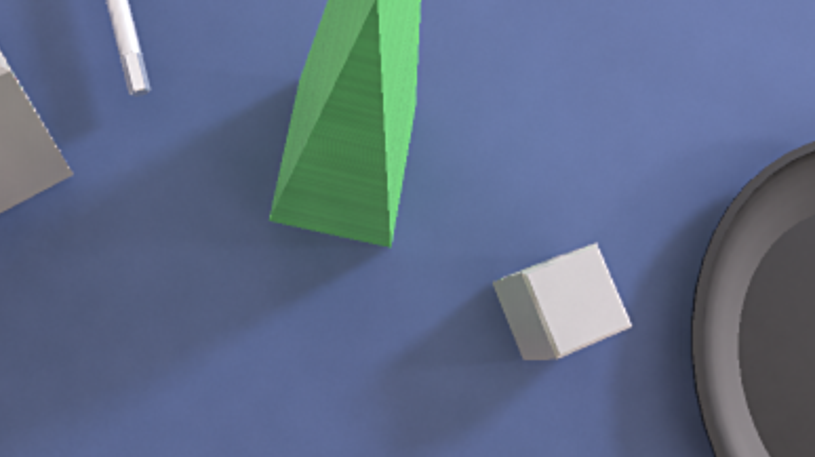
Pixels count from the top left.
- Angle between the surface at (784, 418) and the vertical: 90°
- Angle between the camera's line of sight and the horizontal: 72°
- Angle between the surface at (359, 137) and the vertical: 0°
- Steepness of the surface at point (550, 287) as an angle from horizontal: 0°
